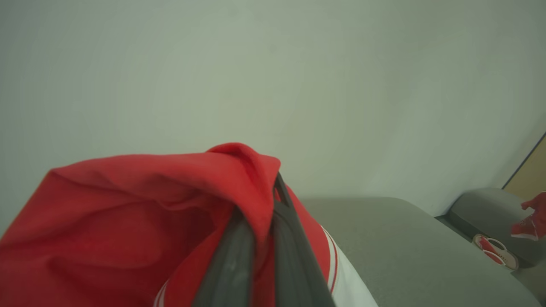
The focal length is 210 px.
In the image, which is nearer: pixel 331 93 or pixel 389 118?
pixel 331 93

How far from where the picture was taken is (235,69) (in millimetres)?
344

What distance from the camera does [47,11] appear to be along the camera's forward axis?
22.3 centimetres

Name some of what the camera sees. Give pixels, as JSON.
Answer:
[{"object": "red garment", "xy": [128, 212]}, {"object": "seat", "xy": [405, 247]}]

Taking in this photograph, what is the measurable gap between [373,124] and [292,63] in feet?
0.89

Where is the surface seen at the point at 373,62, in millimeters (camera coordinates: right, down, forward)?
(208, -220, 425)

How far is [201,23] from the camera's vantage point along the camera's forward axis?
296 mm

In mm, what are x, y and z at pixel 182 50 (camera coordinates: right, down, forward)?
(-133, -176, 305)

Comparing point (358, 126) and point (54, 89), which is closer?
point (54, 89)

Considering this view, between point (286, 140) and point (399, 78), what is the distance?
0.979 feet

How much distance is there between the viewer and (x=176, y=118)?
1.148ft

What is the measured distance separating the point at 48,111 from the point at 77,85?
0.06 meters

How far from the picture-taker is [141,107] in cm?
32.4

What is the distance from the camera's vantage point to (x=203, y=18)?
0.29 metres

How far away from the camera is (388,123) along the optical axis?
1.748ft

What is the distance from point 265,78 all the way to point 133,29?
0.20 metres

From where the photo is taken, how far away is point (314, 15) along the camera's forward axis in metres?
0.35

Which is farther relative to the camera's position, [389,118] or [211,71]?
[389,118]
